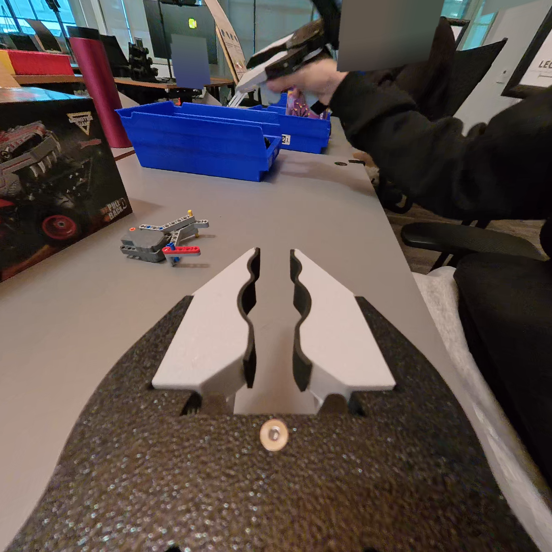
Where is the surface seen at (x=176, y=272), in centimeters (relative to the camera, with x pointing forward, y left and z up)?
(26.3, 11.3, 0.4)

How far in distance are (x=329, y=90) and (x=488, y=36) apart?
4151 millimetres

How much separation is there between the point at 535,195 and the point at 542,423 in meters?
0.279

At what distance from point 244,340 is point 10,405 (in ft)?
0.635

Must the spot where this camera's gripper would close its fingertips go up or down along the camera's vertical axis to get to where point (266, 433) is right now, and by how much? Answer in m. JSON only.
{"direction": "down", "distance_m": 0.049}

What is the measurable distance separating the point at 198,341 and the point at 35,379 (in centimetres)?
18.1

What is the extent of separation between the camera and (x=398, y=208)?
1222 millimetres

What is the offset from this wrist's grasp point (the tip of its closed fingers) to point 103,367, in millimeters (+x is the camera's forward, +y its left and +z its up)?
(24, 131, -84)

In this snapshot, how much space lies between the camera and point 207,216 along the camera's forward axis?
1.197 feet

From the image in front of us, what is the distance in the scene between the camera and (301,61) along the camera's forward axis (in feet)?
1.213

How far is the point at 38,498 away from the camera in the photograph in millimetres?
122

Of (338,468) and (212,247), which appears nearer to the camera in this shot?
(338,468)

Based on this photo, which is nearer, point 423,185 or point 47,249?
point 47,249

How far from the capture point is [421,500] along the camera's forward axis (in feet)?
0.136

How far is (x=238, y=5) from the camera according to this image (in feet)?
16.333

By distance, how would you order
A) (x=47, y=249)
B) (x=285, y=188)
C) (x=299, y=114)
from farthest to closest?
(x=299, y=114) > (x=285, y=188) > (x=47, y=249)

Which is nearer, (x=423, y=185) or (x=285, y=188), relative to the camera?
(x=423, y=185)

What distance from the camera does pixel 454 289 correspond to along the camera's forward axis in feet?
1.091

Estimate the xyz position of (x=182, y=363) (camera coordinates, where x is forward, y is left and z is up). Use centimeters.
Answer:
(6.9, 2.8, -2.6)

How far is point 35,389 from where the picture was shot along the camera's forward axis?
0.162m

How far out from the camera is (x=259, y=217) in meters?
0.375

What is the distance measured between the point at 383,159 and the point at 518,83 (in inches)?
18.54

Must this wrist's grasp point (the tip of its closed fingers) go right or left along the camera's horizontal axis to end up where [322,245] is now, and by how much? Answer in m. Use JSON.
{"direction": "right", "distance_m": 0.065}

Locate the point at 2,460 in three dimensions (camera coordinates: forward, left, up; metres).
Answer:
(0.133, 0.157, -0.106)

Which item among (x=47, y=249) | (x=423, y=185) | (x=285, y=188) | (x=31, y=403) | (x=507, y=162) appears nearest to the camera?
(x=31, y=403)

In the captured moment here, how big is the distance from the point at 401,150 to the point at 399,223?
1.800 m

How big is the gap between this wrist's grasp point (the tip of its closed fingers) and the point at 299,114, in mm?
846
